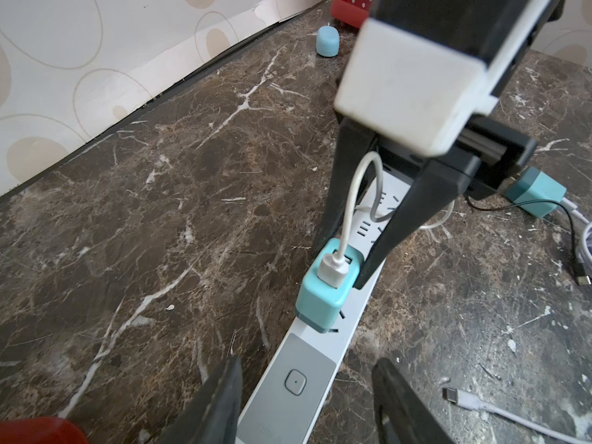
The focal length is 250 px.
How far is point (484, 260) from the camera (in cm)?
26.3
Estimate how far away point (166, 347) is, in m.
0.204
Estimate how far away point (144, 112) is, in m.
0.354
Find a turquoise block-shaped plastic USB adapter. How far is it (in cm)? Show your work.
Position in the image: (321, 299)
Opposite edges: (305, 274), (348, 295)
Span in pixels = sqrt((348 - 305)**2 + (295 - 274)**2) = 48 px
Real span ~ 2.5 cm
Depth = focal length * real span / span in pixels = 250 * 2.5 / 48 = 13.0 cm
